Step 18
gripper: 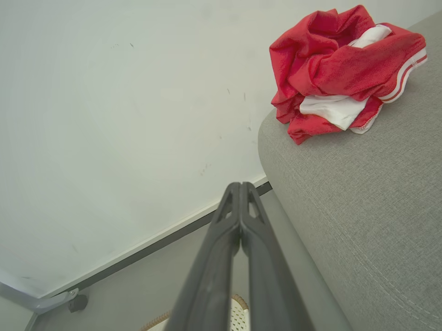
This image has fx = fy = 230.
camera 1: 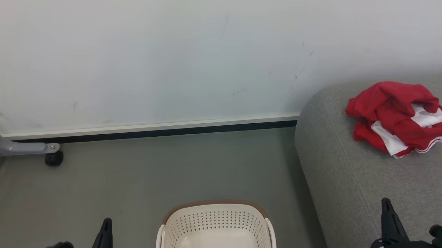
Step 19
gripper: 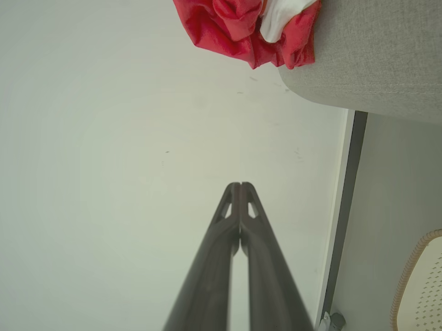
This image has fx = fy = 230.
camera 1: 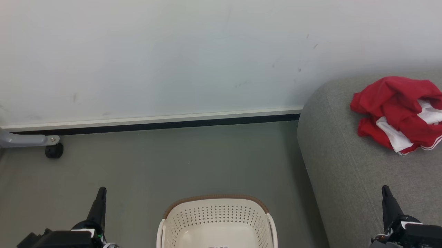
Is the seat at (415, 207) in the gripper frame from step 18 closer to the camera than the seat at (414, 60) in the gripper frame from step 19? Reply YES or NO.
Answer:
NO.
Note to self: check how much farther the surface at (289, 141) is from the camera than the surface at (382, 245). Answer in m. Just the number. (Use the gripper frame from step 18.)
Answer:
0.199
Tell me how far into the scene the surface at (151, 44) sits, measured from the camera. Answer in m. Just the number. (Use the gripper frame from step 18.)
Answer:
0.575
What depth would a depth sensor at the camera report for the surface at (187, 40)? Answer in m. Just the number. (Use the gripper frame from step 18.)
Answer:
0.575
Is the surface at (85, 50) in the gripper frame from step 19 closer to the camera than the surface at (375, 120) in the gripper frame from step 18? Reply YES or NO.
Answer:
NO.
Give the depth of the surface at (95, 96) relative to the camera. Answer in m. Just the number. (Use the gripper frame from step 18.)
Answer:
0.622
